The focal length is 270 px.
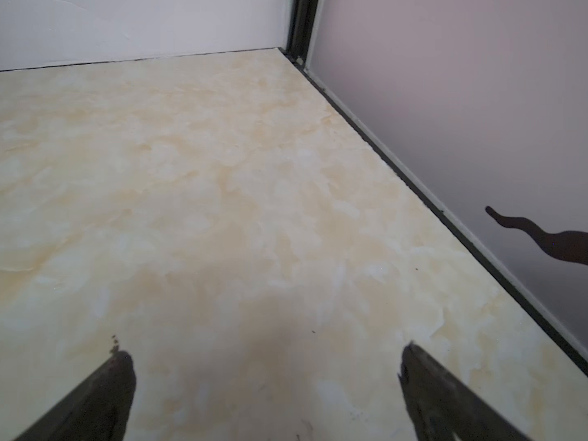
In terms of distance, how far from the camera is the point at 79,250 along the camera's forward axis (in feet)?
0.591

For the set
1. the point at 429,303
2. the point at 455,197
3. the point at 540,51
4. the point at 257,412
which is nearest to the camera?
the point at 257,412

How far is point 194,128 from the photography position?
27.7 cm

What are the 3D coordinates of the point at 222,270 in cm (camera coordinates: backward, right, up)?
(-19.4, -5.2, -3.3)

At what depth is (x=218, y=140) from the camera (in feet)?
0.897

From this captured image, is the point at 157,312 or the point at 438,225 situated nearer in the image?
the point at 157,312

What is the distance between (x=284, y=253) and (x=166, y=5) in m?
0.376

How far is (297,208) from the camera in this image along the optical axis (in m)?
0.240

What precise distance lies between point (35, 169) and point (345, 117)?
1.064 feet

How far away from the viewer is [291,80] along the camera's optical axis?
37.1 cm

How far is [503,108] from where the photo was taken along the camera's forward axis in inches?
10.47

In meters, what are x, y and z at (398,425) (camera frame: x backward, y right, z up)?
(-0.164, 0.056, -0.105)

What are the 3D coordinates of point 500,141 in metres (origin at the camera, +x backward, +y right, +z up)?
(-0.276, 0.192, 0.070)

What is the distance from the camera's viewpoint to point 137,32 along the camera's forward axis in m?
0.355

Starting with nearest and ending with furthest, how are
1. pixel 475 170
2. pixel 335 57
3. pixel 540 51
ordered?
pixel 540 51
pixel 475 170
pixel 335 57

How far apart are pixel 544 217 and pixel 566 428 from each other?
0.156 m

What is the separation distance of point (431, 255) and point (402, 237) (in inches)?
1.01

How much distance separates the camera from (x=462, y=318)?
0.210m

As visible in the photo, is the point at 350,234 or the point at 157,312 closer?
the point at 157,312

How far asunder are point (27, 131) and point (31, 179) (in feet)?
0.220

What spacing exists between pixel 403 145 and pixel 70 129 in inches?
14.89

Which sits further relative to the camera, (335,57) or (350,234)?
(335,57)

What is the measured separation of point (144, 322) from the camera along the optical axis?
6.46 inches
